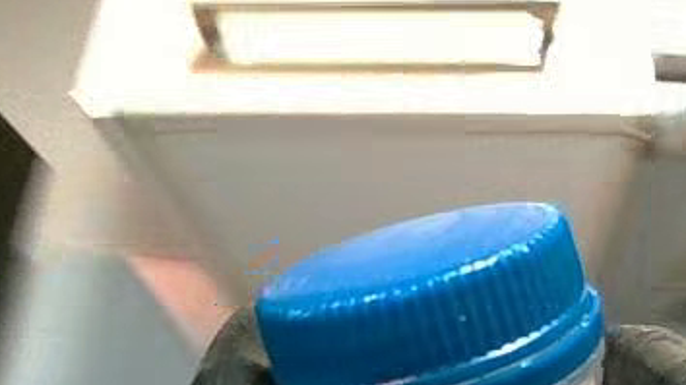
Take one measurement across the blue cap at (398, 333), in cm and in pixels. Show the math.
Real size ≈ 3.1 cm
Endpoints: (274, 375), (583, 272)
Size in the image = sqrt((583 - 274)^2 + (375 - 272)^2) = 326 px
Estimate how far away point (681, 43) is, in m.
0.41
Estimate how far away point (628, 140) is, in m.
0.42
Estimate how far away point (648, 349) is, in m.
0.08
